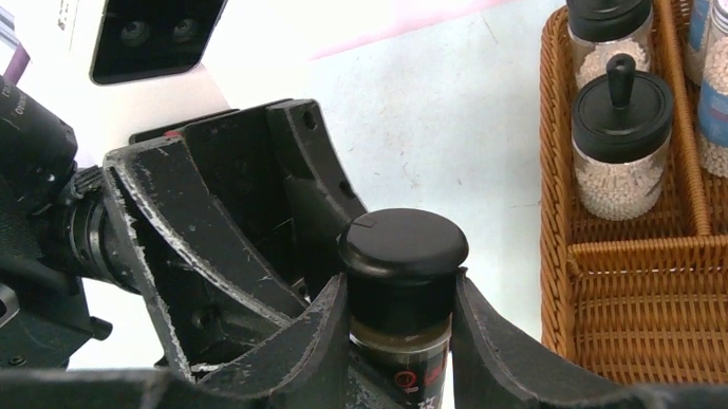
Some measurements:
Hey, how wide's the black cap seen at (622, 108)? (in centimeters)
6.6 cm.
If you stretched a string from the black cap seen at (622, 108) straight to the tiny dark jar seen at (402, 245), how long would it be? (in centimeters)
22.6 cm.
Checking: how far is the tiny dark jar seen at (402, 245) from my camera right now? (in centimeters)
13.8 cm.
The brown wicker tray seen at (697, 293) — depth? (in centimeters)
32.6 cm.
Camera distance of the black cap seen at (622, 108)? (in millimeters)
293 mm.
